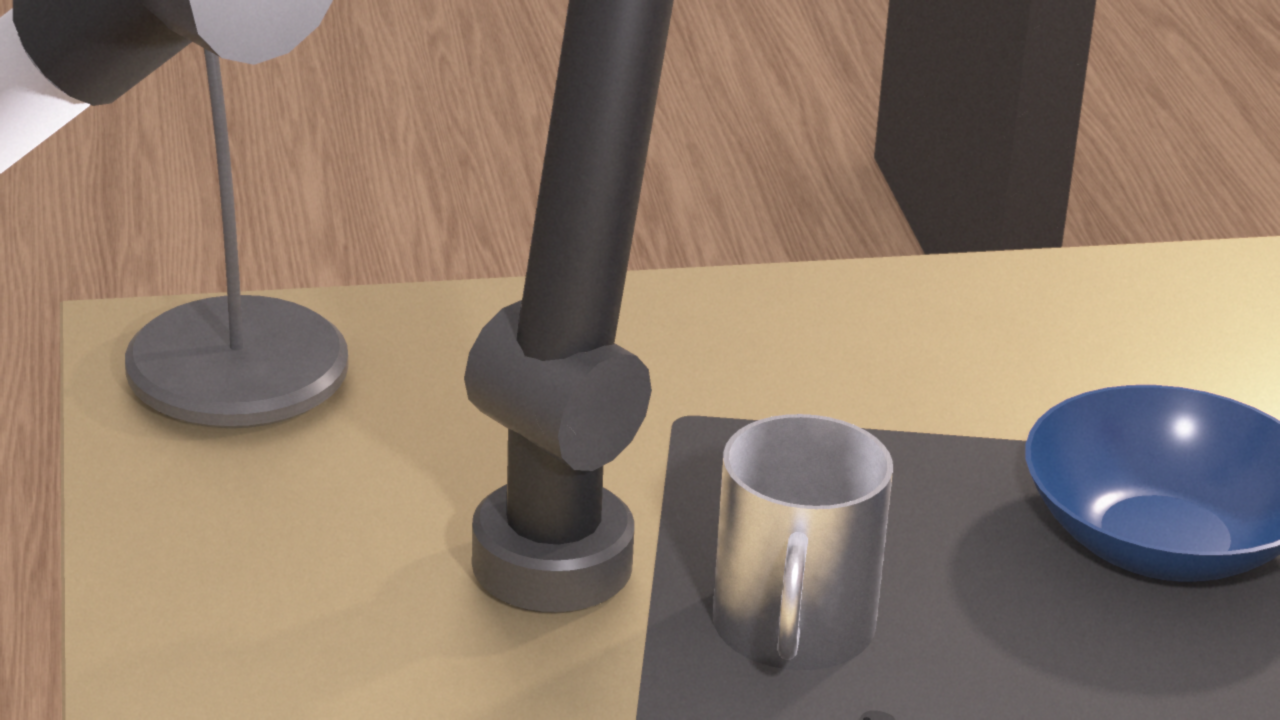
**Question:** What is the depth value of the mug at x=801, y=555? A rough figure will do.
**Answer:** Roughly 1.4 metres.

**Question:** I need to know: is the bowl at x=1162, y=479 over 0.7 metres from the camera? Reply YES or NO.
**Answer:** YES.

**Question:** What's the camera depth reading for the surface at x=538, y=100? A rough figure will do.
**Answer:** The camera is 3.6 metres from the surface at x=538, y=100.

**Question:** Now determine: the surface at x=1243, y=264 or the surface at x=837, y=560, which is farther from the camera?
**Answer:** The more distant is the surface at x=1243, y=264.

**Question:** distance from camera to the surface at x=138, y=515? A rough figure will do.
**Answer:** Somewhere near 1.6 metres.

